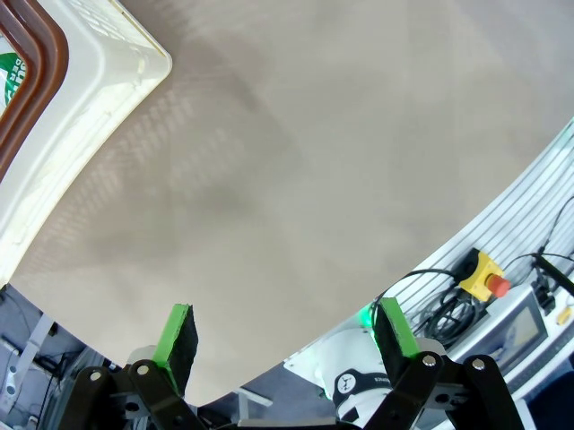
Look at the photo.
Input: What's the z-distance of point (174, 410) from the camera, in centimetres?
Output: The depth is 7.2 cm.
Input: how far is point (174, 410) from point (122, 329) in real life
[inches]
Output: It's about 15.1 in.
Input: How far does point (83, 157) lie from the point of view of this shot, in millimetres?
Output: 265 mm, roughly.
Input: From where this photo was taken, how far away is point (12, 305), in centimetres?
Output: Depth: 137.5 cm.
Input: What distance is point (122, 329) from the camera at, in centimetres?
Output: Point (122, 329) sits about 38.9 cm away.
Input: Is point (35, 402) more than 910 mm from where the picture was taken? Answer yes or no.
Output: Yes
